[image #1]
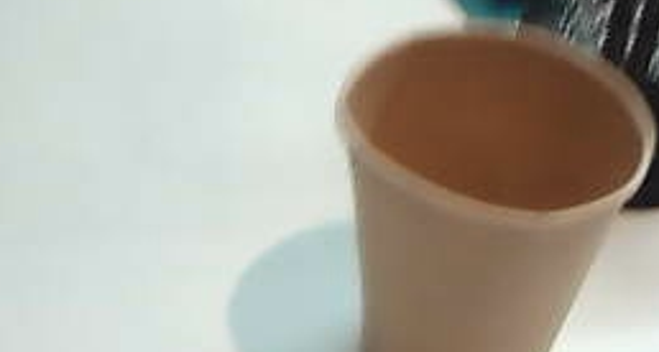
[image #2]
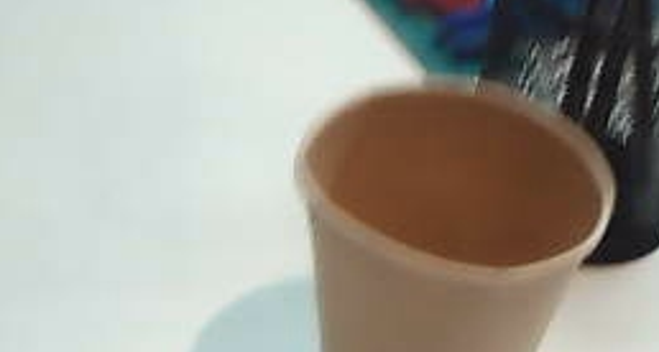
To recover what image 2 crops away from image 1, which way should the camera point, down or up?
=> down
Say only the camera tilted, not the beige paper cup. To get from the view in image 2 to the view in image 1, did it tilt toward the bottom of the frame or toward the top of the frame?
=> toward the bottom of the frame
